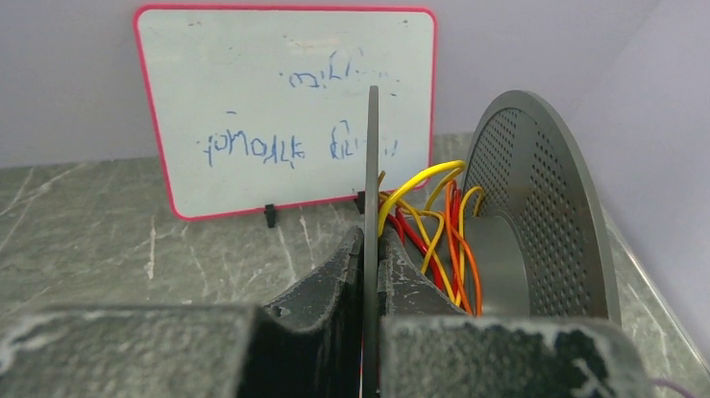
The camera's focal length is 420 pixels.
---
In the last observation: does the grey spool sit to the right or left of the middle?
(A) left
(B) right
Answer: B
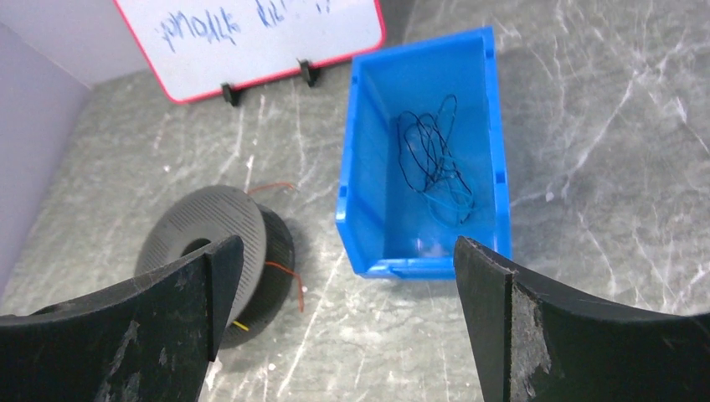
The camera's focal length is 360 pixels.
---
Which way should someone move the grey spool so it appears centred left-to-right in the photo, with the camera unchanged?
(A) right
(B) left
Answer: A
